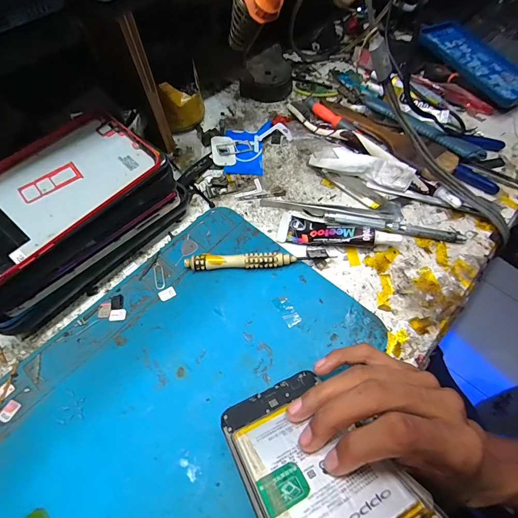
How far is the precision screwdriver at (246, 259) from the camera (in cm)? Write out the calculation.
Edges: (183, 263), (328, 257)
Actual size across the view ≈ 12.5 cm
Apparent size = √((328 − 183)² + (263 − 257)²) = 145 px
Focal length ≈ 320 px
Depth = focal length × actual size / apparent size = 320 × 12.5 / 145 = 27.6 cm
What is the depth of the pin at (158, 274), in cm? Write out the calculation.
Edges: (157, 261), (161, 290)
Actual size across the view ≈ 2.5 cm
Apparent size = √((161 − 157)² + (290 − 261)²) = 29 px
Depth = focal length × actual size / apparent size = 320 × 2.5 / 29 = 27.6 cm
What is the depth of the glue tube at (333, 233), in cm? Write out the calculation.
Edges: (278, 226), (401, 241)
Actual size across the view ≈ 11.4 cm
Apparent size = √((401 − 278)² + (241 − 226)²) = 124 px
Depth = focal length × actual size / apparent size = 320 × 11.4 / 124 = 29.4 cm
